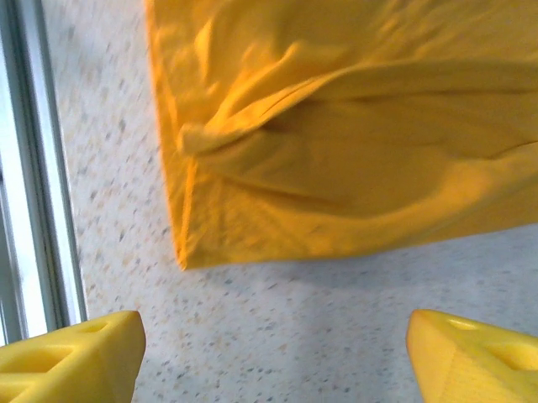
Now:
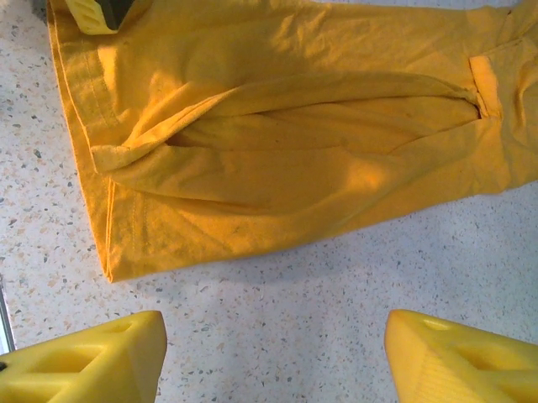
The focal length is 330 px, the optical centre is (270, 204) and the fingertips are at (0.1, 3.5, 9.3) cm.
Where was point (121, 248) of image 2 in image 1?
[198, 235]
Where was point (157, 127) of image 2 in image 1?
[251, 107]
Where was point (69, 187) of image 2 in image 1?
[150, 163]
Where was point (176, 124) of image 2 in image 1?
[275, 108]
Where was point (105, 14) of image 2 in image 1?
out of view
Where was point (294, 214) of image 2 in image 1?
[379, 217]
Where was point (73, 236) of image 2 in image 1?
[149, 216]
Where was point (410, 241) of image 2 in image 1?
[497, 260]
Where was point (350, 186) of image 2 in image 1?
[442, 192]
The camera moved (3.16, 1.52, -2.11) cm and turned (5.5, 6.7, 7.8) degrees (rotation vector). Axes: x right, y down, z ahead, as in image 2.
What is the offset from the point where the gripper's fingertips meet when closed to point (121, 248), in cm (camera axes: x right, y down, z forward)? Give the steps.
Match in image 1: (198, 235)
Lens distortion: small
With the camera's turn undone = (198, 235) rotated by (-5.5, -6.7, -7.8) degrees = (162, 282)
Parallax in x = 162 - 121 = 41 px
Pixels from centre = 162 - 270 = -108 px
Depth = (focal length * move right - pixels from centre * move ahead) / parallax = (330 * 3.16 - (-108) * (-2.11)) / 41 = (1042.8 - 227.88) / 41 = 814.92 / 41 = 19.9 cm
Right of the camera = (x - centre x) * depth / focal length = (121 - 270) * 19.9 / 330 = -9.0 cm
Down from the camera = (y - centre y) * depth / focal length = (248 - 204) * 19.9 / 330 = 2.7 cm
Offset = (right, down, depth) - fingertips = (-9.0, 2.7, 19.9) - (0.1, 3.5, 9.3) = (-9.1, -0.8, 10.6) cm
If I closed now, would that point be between the fingertips? no
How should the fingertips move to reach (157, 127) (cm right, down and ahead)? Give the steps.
Match in image 1: (251, 107)
Lens distortion: small
With the camera's turn undone = (251, 107) rotated by (-5.5, -6.7, -7.8) degrees = (202, 145)
Parallax in x = 202 - 157 = 45 px
Pixels from centre = 202 - 270 = -68 px
Depth = (focal length * move right - pixels from centre * move ahead) / parallax = (330 * 3.16 - (-68) * (-2.11)) / 45 = (1042.8 - 143.48) / 45 = 899.32 / 45 = 20.0 cm
Right of the camera = (x - centre x) * depth / focal length = (157 - 270) * 20.0 / 330 = -6.8 cm
Down from the camera = (y - centre y) * depth / focal length = (127 - 204) * 20.0 / 330 = -4.7 cm
Offset = (right, down, depth) - fingertips = (-6.8, -4.7, 20.0) - (0.1, 3.5, 9.3) = (-6.9, -8.2, 10.7) cm
If I closed now, would that point be between the fingertips? no
